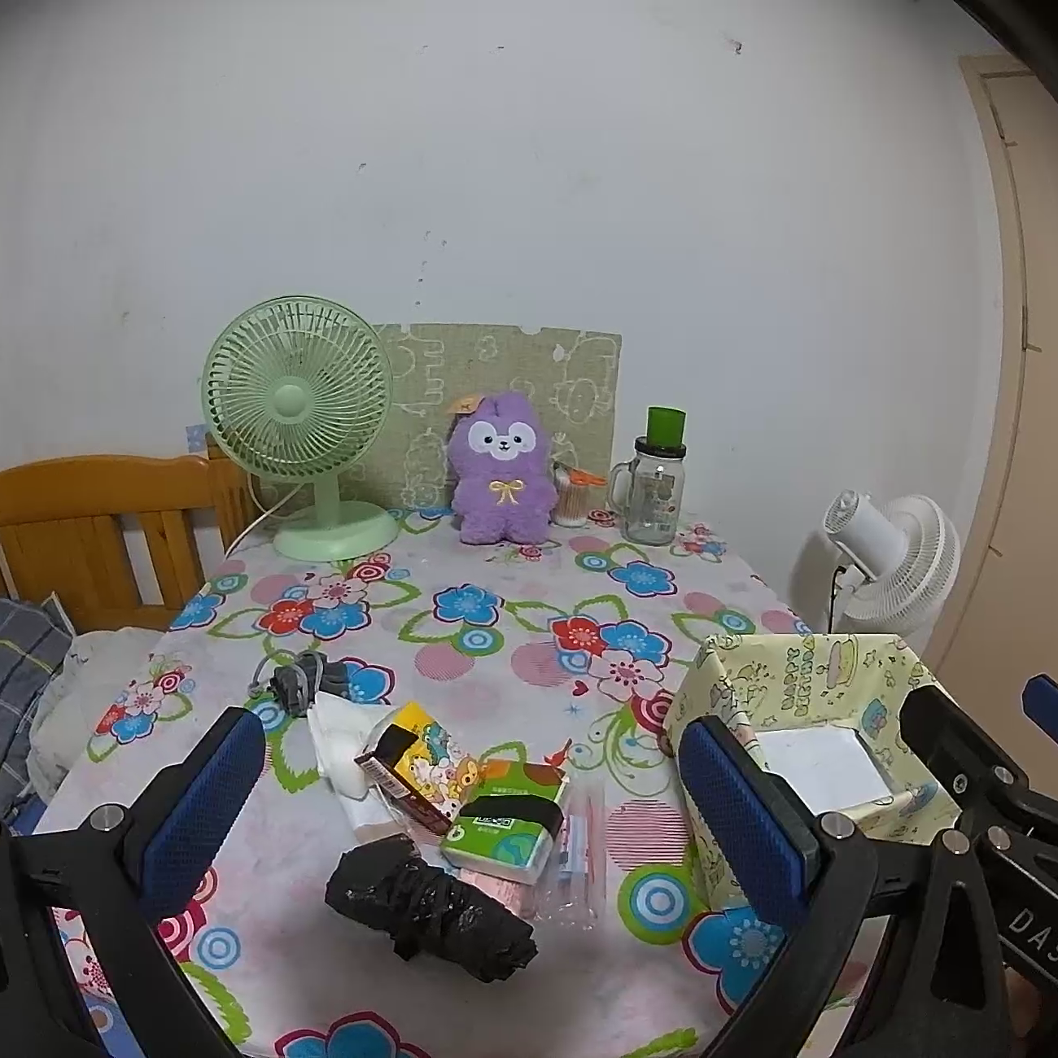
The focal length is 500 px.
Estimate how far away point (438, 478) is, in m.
0.769
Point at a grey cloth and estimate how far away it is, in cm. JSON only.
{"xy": [297, 679], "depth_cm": 35.7}
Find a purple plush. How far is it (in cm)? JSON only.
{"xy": [502, 468], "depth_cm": 64.2}
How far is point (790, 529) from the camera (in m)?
0.827
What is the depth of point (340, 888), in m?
0.203
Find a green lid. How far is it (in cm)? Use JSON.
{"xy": [666, 429], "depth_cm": 60.6}
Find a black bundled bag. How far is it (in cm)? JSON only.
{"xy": [429, 904], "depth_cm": 20.7}
